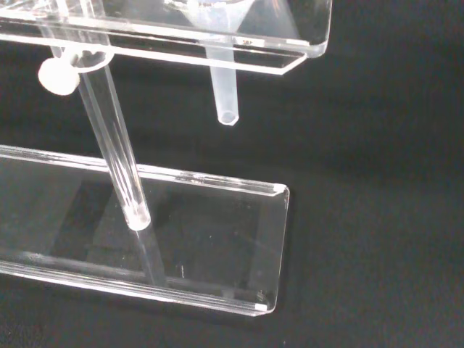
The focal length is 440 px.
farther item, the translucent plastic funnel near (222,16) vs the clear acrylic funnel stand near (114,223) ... The clear acrylic funnel stand
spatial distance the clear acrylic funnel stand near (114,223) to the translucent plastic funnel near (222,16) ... 0.201 metres
